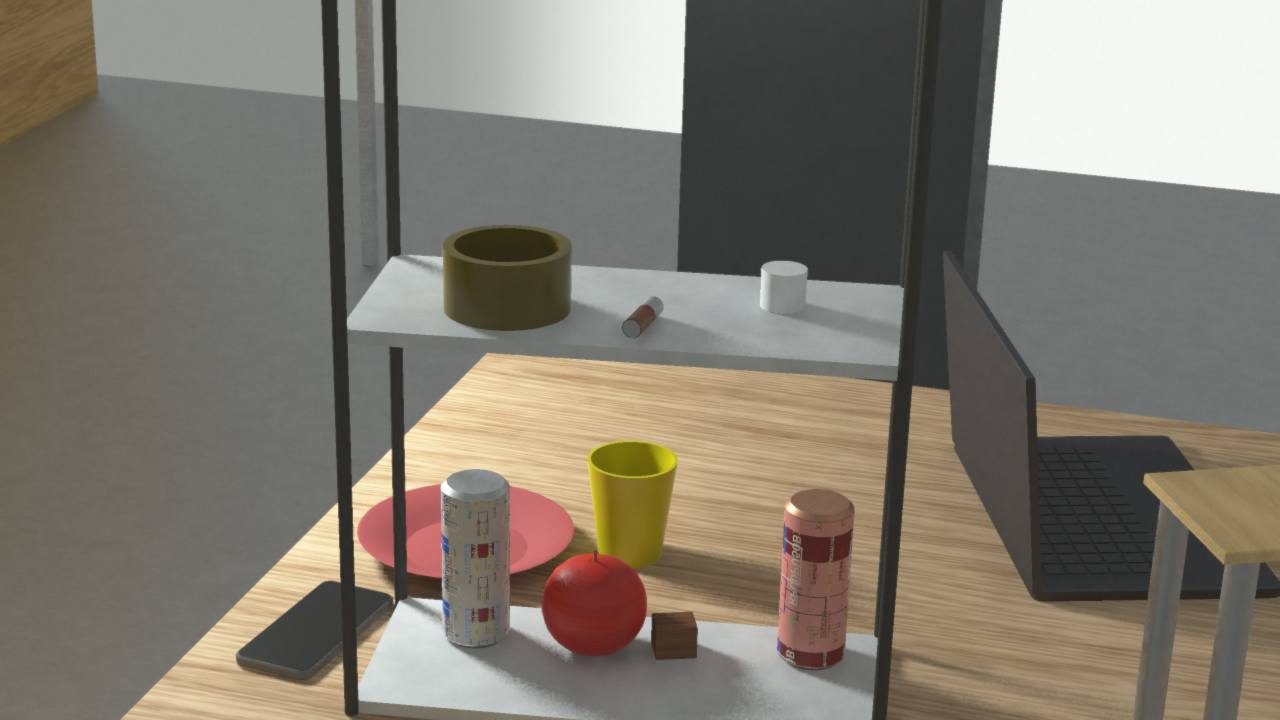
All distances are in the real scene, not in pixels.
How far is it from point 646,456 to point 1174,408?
2.71 meters

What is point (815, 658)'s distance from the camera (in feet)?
5.28

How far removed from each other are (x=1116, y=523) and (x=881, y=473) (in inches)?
9.15

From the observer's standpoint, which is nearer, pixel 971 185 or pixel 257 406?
pixel 971 185

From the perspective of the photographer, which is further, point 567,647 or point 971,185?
point 971,185

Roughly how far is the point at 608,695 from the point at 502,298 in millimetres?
331

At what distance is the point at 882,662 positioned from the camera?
1.49 meters

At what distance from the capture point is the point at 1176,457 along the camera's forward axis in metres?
2.01

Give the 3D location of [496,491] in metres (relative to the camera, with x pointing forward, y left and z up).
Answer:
(1.595, 0.110, -0.100)

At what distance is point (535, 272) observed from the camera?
1446 millimetres

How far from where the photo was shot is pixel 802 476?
197.6 cm

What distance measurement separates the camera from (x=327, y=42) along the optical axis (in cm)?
137.2

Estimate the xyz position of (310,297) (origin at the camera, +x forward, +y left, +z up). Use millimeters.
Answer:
(4786, 756, 143)

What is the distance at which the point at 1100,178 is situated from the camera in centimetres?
582.9

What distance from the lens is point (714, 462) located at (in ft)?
6.57

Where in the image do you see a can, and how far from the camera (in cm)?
(815,579), 158.5 cm

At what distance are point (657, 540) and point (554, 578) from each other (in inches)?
7.67

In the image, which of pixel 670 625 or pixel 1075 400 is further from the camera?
pixel 1075 400
